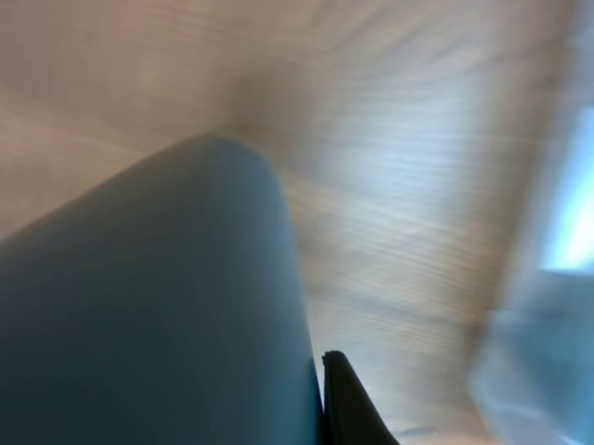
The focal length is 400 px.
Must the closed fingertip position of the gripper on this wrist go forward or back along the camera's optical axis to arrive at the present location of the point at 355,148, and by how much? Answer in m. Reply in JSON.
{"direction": "forward", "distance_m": 0.192}

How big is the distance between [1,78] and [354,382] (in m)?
0.335

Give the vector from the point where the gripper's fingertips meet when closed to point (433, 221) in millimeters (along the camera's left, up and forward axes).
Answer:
(-97, 35, 197)

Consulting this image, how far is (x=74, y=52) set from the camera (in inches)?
11.29

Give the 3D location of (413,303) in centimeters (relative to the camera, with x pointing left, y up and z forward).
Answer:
(-9.0, -6.2, 30.2)

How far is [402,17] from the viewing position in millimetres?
273

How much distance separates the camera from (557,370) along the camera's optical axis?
0.304 metres

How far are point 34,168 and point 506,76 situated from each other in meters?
0.346

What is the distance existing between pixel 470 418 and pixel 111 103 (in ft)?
1.195

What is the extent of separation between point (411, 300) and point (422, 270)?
1.00 inches

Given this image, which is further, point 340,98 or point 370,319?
point 370,319

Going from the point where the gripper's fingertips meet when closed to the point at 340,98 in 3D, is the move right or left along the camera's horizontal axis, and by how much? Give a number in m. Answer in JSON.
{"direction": "right", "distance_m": 0.027}

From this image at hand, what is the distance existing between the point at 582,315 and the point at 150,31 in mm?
381

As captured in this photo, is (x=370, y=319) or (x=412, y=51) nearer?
(x=412, y=51)

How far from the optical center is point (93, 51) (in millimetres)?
286

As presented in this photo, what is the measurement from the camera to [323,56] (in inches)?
10.99

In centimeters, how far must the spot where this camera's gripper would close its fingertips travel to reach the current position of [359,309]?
21.7

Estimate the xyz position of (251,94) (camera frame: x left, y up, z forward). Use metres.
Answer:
(0.031, 0.090, 0.285)

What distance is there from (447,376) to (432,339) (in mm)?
34

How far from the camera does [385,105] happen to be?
28.2cm

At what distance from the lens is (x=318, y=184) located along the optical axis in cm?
29.2

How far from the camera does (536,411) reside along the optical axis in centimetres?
31.0

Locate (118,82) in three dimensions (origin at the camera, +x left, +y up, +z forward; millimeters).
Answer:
(125, 99, 288)

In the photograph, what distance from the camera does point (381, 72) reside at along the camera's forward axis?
0.915ft

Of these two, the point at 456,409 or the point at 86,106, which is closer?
the point at 86,106
